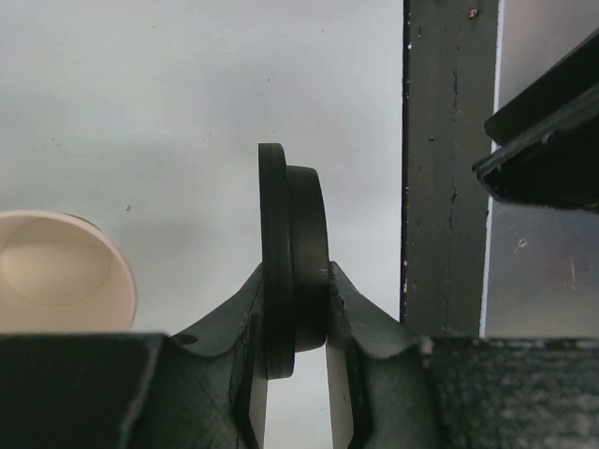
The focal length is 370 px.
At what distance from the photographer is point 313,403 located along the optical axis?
0.358 m

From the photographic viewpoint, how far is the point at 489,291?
450mm

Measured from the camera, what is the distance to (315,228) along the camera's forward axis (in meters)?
0.118

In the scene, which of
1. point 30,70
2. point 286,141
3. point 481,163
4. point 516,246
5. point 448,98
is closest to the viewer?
point 481,163

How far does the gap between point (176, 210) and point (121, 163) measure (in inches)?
1.96

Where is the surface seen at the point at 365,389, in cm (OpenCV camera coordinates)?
(0.9, 2.4, 5.5)

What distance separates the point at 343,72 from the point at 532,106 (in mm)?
195

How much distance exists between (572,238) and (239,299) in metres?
0.576

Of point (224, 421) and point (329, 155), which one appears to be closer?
point (224, 421)

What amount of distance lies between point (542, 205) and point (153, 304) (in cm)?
25.9

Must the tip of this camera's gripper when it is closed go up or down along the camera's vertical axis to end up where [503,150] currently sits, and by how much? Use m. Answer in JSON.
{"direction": "up", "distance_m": 0.040}

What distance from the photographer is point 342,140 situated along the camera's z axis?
0.327m

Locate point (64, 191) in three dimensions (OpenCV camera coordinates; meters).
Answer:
(-0.158, -0.024, 0.240)

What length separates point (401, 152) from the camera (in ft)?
1.174

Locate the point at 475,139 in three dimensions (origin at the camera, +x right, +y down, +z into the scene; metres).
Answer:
(0.188, -0.095, 0.395)

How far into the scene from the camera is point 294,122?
0.998ft

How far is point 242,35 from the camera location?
0.275 meters

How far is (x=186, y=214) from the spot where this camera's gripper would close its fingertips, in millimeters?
157

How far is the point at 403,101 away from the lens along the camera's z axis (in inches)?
13.88

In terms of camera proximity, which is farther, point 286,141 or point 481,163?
point 286,141

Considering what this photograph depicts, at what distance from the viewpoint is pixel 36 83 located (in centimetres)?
22.5

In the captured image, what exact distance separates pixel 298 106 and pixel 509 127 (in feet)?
0.598

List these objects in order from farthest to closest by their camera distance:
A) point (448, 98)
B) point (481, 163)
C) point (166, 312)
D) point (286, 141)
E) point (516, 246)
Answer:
point (516, 246) → point (448, 98) → point (286, 141) → point (166, 312) → point (481, 163)

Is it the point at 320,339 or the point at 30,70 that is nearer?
the point at 320,339

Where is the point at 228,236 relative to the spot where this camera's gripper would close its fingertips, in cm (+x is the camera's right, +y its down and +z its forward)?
(-5.8, -1.1, 14.5)

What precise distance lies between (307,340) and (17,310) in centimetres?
22.5

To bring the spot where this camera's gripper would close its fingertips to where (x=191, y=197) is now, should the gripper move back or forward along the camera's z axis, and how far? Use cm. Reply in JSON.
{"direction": "forward", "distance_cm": 12.8}
